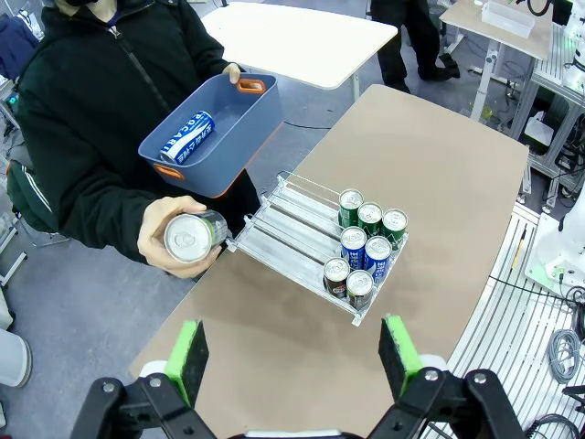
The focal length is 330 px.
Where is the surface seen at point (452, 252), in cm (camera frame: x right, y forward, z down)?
(38.3, 73.4, 7.7)

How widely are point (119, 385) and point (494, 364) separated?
89.4cm

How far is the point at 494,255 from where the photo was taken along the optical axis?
708 millimetres

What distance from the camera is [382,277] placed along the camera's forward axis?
2.269 ft

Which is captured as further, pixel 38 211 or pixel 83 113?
pixel 38 211

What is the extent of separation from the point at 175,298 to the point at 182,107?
1.363 meters

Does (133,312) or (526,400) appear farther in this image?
(133,312)

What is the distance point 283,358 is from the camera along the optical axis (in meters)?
0.675

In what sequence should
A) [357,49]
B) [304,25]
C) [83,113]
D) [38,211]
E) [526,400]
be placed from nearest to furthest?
[83,113]
[526,400]
[357,49]
[304,25]
[38,211]

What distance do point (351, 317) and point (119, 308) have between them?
1.629 metres

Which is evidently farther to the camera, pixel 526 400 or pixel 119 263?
pixel 119 263

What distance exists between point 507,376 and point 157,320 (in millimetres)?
1702

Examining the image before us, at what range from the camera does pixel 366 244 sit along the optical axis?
2.051ft

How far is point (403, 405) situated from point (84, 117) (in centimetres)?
72.2

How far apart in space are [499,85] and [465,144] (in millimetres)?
2105

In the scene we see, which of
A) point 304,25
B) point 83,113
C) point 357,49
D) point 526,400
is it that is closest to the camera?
point 83,113

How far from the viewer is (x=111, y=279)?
6.146 ft

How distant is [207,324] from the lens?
0.738m

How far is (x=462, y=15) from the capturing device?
1.337m

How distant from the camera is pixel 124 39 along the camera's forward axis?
562mm

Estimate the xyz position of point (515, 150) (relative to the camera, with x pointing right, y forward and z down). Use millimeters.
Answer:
(700, 856, -224)

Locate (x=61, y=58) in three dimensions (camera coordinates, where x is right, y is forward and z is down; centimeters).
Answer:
(-47.2, 48.7, -32.9)

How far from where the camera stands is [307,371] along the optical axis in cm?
65.2
